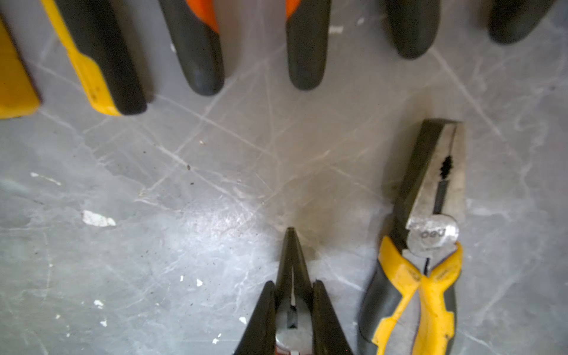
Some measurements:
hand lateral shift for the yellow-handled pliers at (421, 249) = right 58 millimeters
